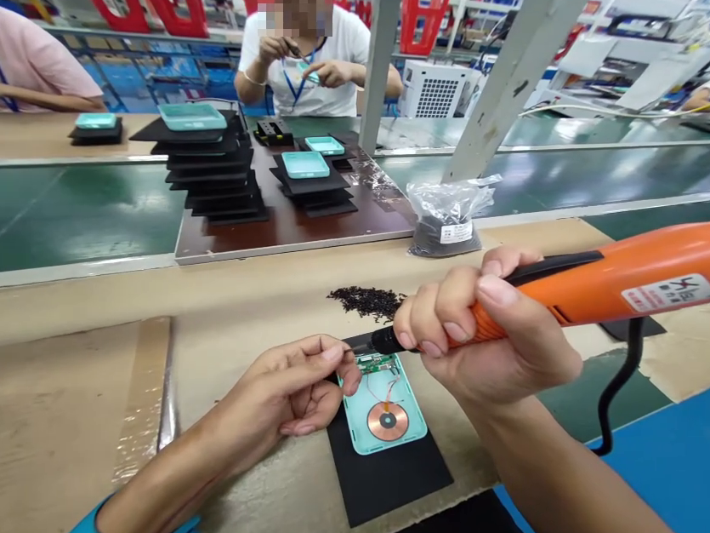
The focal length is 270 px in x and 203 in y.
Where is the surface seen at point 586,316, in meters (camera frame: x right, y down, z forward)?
(0.110, 0.032, 0.120)

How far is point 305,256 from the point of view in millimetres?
450

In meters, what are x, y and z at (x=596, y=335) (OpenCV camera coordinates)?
(0.345, 0.131, 0.360)

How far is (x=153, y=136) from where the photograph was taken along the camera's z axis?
0.34 metres

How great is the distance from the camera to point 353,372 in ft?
0.79

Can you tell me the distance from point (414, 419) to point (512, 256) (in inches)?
9.70

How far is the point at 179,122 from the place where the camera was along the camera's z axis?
1.158ft

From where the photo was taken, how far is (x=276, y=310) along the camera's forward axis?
1.198 ft

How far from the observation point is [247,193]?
430 millimetres

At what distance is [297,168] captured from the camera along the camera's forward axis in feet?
1.54

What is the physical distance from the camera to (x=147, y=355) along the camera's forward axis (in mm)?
313

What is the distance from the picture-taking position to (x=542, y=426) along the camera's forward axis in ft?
0.55

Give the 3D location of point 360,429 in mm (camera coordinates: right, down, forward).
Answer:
(6, 208, 261)

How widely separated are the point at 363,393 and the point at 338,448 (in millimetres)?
61
